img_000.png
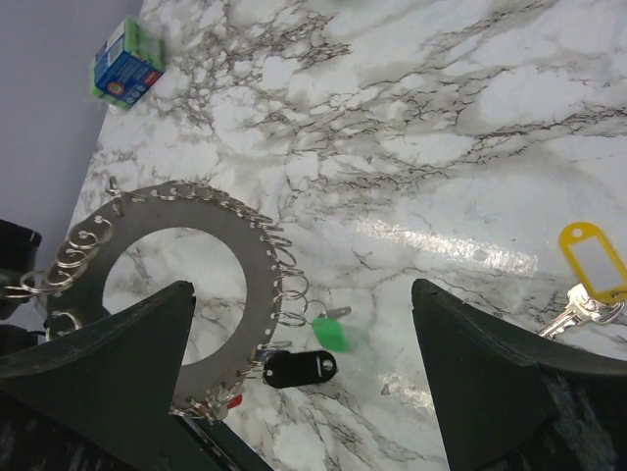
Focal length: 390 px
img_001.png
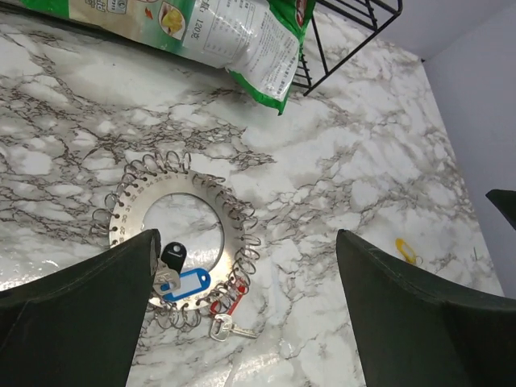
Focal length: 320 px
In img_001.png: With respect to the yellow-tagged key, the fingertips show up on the left side of the frame.
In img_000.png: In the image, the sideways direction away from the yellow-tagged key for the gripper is left.
